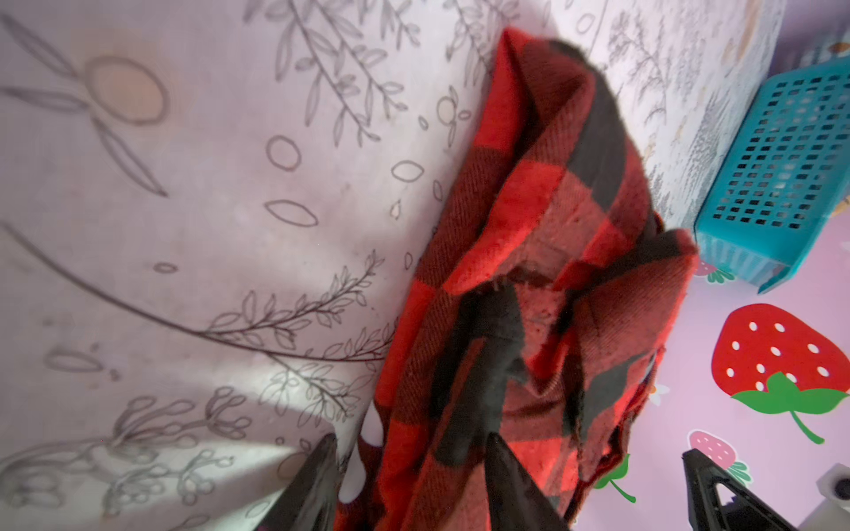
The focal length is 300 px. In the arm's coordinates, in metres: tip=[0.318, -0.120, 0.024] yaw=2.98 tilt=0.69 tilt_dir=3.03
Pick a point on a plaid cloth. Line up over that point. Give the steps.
Plaid cloth: pixel (547, 290)
Going straight down, the gripper lands at: (411, 448)
Gap right in the image: about 0.048 m
Gap up in the image: about 0.041 m
Image right, in the arm's axes = (cos(yaw), sin(yaw)) = (cos(2.98), sin(2.98)) = (-0.987, 0.161)
Image up, in the arm's axes = (-sin(yaw), cos(yaw)) = (-0.161, -0.987)
Move = gap right * image right + gap up * image up = 0.048 * (-0.987, 0.161) + 0.041 * (-0.161, -0.987) = (-0.054, -0.033) m
New position = tip + move = (0.318, -0.120) + (-0.054, -0.033) = (0.264, -0.153) m
Length of the move = sqrt((-0.054)^2 + (-0.033)^2) = 0.063 m
Lined up before the move (within 0.02 m)? 0.063 >= 0.02, so no
